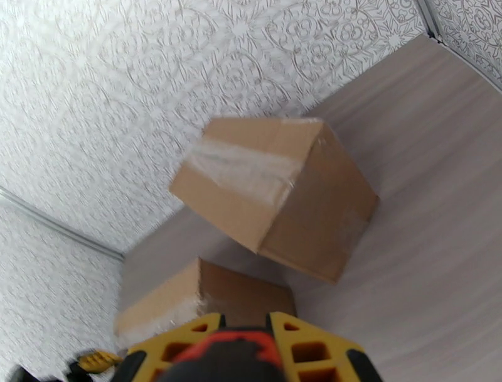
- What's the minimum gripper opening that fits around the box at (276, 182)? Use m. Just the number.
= 0.133
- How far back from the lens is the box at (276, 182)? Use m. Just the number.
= 0.232
